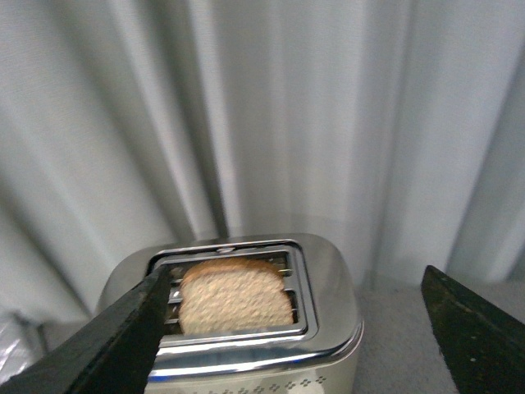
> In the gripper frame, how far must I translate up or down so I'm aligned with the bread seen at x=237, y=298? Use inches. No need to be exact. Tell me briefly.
It's 7 inches down in the gripper's frame.
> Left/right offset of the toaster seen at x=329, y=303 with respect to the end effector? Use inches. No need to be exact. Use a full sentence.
To line the gripper up with the toaster seen at x=329, y=303, it needs to move 2 inches to the right.
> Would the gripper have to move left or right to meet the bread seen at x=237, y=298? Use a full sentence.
Compared with the jaws, the bread seen at x=237, y=298 is off to the left.
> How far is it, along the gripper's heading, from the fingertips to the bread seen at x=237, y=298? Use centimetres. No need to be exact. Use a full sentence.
Depth-wise, along the approach, the bread seen at x=237, y=298 lies in front of the fingers by 15 centimetres.
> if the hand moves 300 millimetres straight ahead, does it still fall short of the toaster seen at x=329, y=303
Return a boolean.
false
